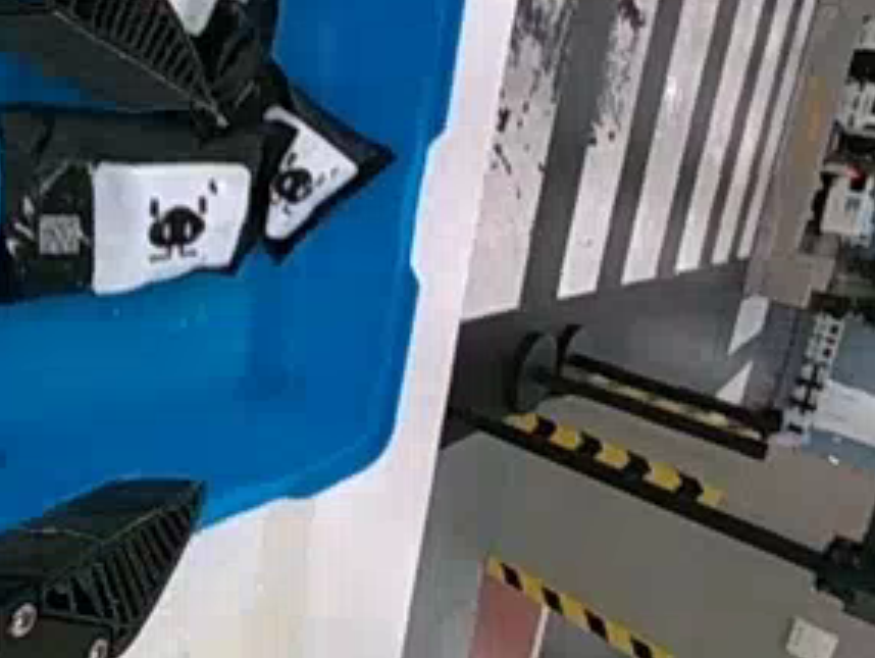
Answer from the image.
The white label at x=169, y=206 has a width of 65 mm.
